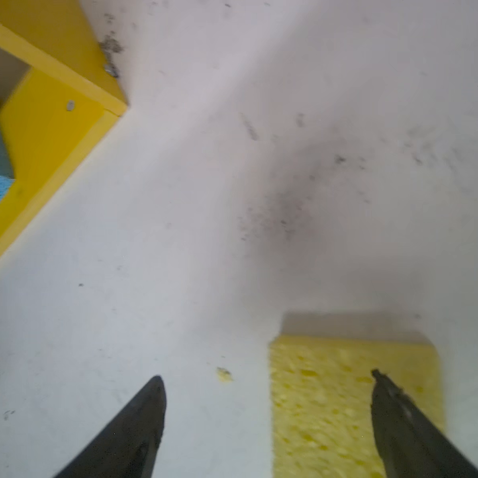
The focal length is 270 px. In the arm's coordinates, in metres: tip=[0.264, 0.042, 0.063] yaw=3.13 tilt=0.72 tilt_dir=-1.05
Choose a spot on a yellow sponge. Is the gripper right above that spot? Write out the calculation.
Yellow sponge: at (326, 393)
Going straight down, the gripper lands at: (299, 357)
Error right in the image ≈ 0.013 m
Error up in the image ≈ -0.015 m
Image right, in the arm's axes = (cos(yaw), sin(yaw)) = (cos(3.13), sin(3.13)) = (-1.000, 0.012)
Image up, in the arm's axes = (-sin(yaw), cos(yaw)) = (-0.012, -1.000)
Move = error right × image right + error up × image up = 0.013 × (-1.000, 0.012) + (-0.015) × (-0.012, -1.000) = (-0.013, 0.015) m
Goal = tip + move = (0.264, 0.042) + (-0.013, 0.015) = (0.251, 0.057) m
Length of the move = √((-0.013)² + 0.015²) = 0.01985 m
Lined up (within 0.02 m)? 0.01985 < 0.02, so yes
